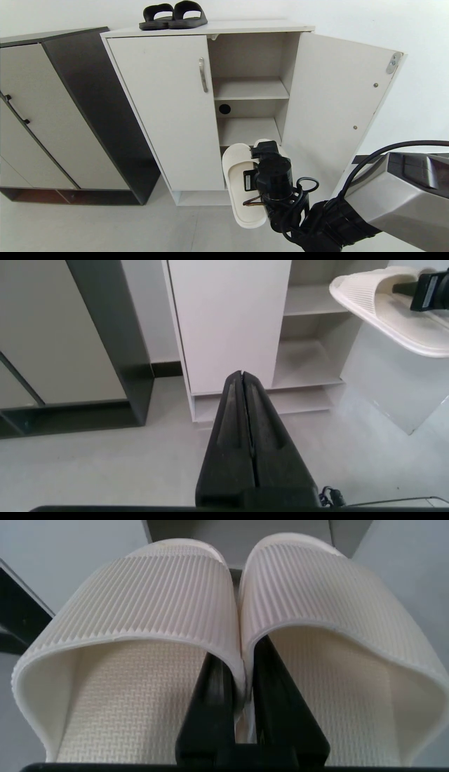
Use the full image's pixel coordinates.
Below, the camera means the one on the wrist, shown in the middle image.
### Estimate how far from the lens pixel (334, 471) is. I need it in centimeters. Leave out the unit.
65.9

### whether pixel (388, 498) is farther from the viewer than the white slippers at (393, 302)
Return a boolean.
True

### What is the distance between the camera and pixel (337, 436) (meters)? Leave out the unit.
0.749

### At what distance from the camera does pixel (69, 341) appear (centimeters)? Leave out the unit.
55.3

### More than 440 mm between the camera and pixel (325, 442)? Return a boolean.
True

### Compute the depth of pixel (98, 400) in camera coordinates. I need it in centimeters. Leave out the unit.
68.4

